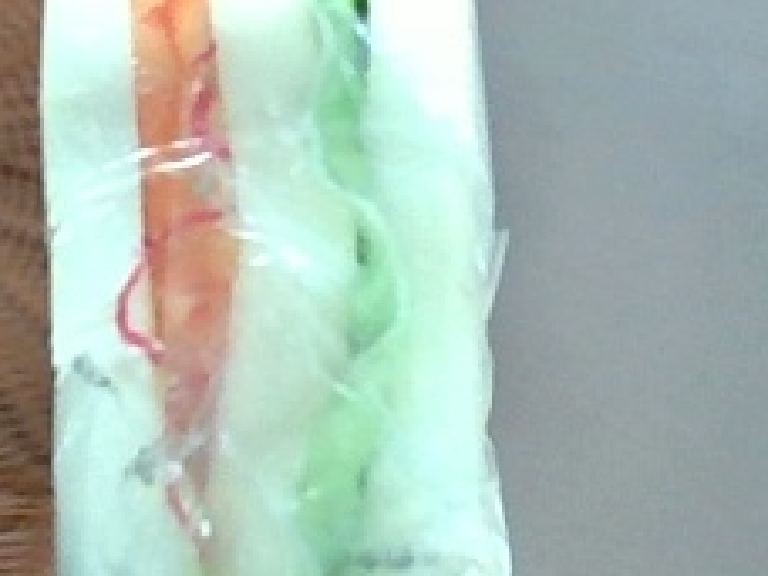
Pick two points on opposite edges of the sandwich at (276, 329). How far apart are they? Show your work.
Physical size: about 4.5 cm
Endpoints: (52, 336), (490, 323)
Size in pixels = sqrt((490 - 52)^2 + (336 - 323)^2) = 438 px
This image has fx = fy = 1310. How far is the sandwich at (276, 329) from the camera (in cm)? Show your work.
Depth = focal length * physical size / size in pixels = 1310 * 4.5 / 438 = 13.5 cm
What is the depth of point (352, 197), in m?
0.137
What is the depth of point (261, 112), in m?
0.137
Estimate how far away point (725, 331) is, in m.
0.379
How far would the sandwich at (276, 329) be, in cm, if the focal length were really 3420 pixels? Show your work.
Depth = focal length * physical size / size in pixels = 3420 * 4.5 / 438 = 35.1 cm
